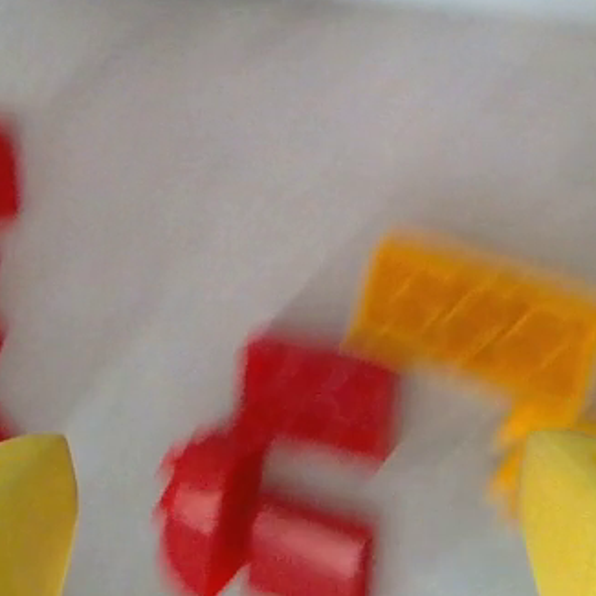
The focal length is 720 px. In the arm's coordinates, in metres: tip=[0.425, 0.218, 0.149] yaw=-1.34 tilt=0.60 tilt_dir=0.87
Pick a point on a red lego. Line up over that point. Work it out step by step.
Red lego: at (310, 563)
Going straight down, the gripper lands at: (450, 328)
Gap right in the image: about -0.045 m
Gap up in the image: about -0.078 m
Image right, in the arm's axes = (cos(yaw), sin(yaw)) = (cos(-1.34), sin(-1.34)) = (0.229, -0.973)
Image up, in the arm's axes = (-sin(yaw), cos(yaw)) = (0.973, 0.229)
Move = gap right * image right + gap up * image up = -0.045 * (0.229, -0.973) + (-0.078) * (0.973, 0.229) = (-0.086, 0.026) m
New position = tip + move = (0.425, 0.218) + (-0.086, 0.026) = (0.339, 0.244) m
Distance to move = sqrt((-0.086)^2 + 0.026^2) = 0.090 m
Lined up already (within 0.02 m)? 0.090 >= 0.02, so no
